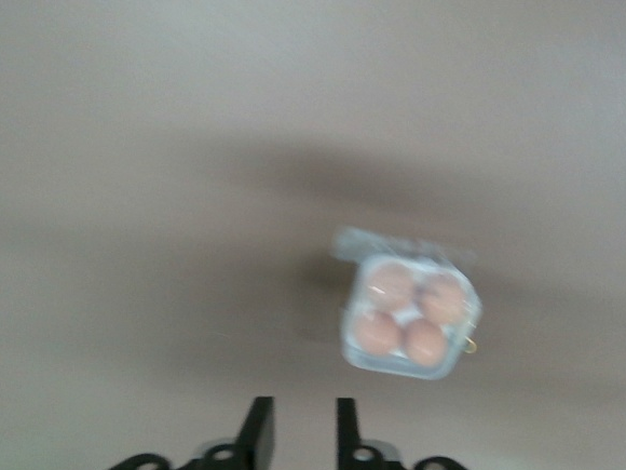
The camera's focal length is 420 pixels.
whats the distance gripper tips -> the box at pixel (403,371)
Answer in a sentence. The box at pixel (403,371) is 246 mm away.
